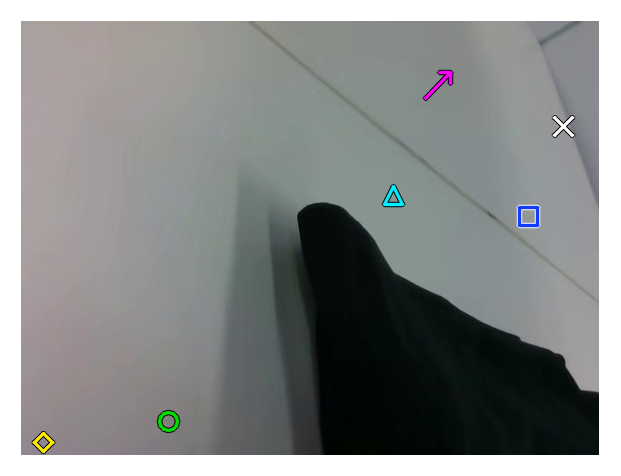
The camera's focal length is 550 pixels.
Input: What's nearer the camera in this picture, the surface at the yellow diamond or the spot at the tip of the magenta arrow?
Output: surface at the yellow diamond
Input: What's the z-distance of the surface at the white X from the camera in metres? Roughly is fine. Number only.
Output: 0.84
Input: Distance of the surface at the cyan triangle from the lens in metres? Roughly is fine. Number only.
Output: 0.33
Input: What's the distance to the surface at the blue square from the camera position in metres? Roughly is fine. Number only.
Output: 0.53
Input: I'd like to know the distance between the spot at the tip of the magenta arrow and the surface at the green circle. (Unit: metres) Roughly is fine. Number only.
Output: 0.43
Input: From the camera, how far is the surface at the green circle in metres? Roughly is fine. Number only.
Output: 0.16
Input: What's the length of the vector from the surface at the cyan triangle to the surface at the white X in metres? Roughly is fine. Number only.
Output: 0.63
